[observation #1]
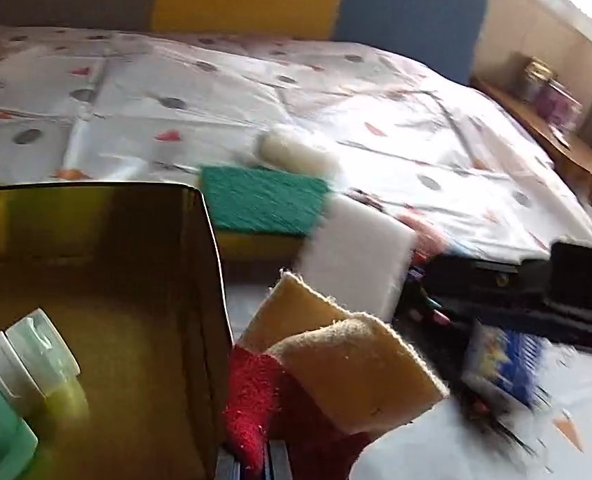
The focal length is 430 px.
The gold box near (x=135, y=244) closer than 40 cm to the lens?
yes
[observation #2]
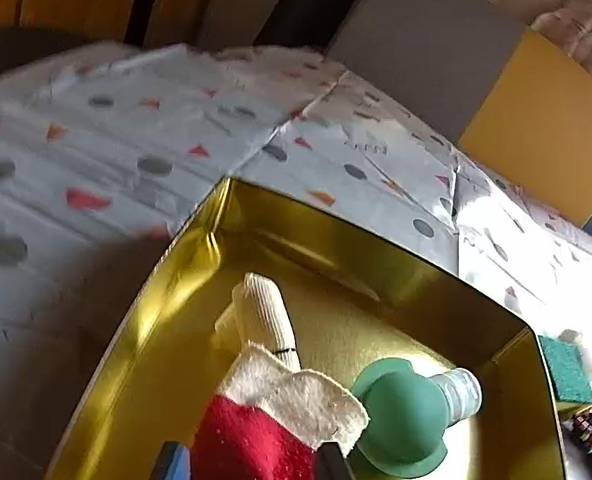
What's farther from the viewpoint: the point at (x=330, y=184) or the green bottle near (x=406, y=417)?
the point at (x=330, y=184)
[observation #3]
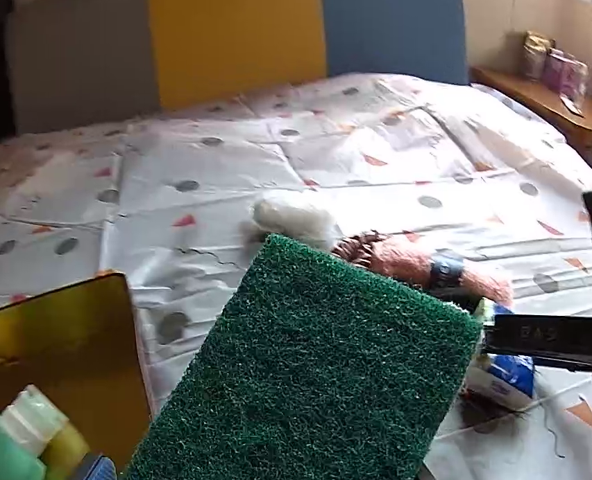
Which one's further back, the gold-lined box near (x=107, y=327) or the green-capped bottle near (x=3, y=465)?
the gold-lined box
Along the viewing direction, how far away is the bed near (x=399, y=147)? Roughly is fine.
roughly 62 cm
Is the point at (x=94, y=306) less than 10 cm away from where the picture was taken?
no
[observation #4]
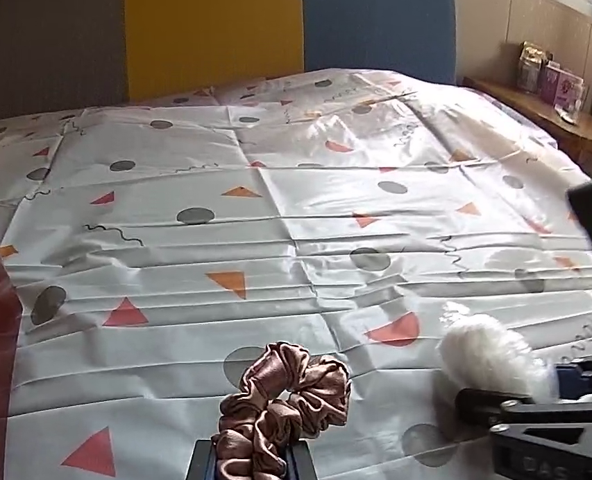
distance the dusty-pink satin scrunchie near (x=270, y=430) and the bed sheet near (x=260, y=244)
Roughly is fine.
roughly 22 cm
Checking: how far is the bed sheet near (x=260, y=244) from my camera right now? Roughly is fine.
roughly 32 cm
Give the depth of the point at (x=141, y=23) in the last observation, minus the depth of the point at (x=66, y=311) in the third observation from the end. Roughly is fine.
59 cm
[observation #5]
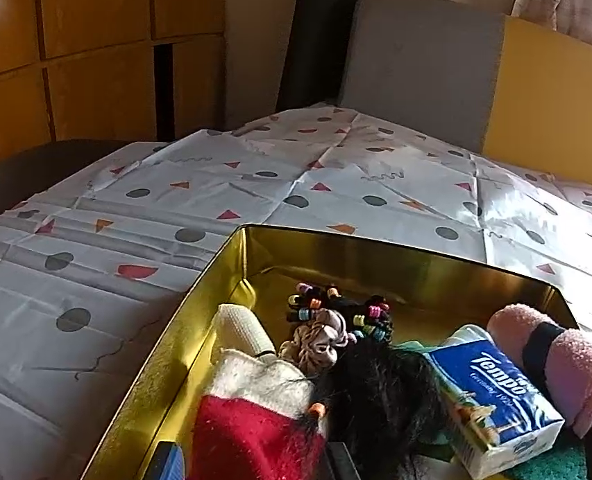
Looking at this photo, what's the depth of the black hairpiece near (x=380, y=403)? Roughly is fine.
roughly 19 cm
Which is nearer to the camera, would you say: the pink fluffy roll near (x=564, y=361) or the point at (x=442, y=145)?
the pink fluffy roll near (x=564, y=361)
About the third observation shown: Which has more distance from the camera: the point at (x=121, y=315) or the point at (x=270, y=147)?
the point at (x=270, y=147)
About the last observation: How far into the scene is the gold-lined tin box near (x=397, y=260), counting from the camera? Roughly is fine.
roughly 34 cm
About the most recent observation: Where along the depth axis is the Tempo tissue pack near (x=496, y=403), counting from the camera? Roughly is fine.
roughly 17 cm
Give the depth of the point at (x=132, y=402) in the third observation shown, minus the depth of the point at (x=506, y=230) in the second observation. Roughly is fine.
-34 cm
